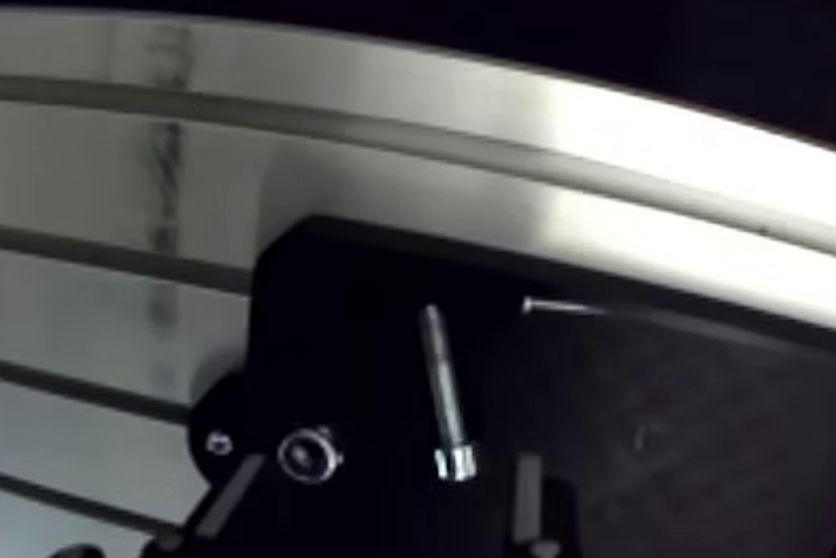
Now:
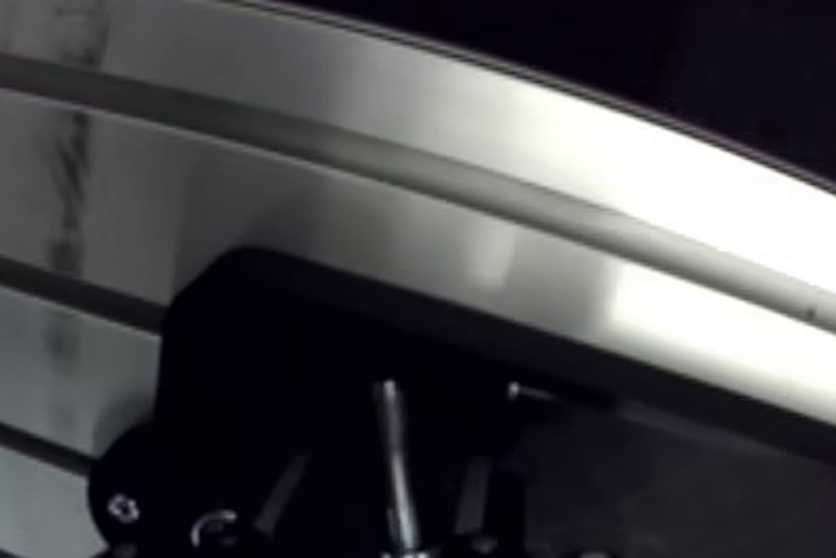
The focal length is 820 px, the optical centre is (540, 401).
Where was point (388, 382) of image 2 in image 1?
[429, 306]
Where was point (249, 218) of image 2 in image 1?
[316, 194]
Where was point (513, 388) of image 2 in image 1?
[527, 302]
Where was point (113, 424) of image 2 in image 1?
[208, 376]
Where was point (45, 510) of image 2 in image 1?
[148, 461]
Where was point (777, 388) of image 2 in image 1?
[745, 292]
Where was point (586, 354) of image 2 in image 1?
[587, 275]
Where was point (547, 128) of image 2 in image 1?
[539, 103]
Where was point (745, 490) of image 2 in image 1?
[730, 380]
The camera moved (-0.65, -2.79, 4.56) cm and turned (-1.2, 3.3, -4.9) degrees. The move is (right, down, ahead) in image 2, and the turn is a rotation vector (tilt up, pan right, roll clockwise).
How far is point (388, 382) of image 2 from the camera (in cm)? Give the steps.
Same point in image 1: (429, 306)
Lens distortion: small
With the camera's turn undone = (429, 306) rotated by (1.2, -3.3, 4.9) degrees = (390, 276)
Parallax in y = 276 - 382 = -106 px
Pixels from centre = 276 - 401 = -125 px
Depth = (focal length * move down - pixels from centre * move ahead) / parallax = (820 * (-2.79) - (-125) * 4.56) / (-106) = (-2287.8 - (-570)) / (-106) = -1717.8 / (-106) = 16.2 cm
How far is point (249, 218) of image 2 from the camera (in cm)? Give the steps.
Same point in image 1: (316, 194)
Lens distortion: too large to triangulate
Estimated depth ≈ 16.3 cm
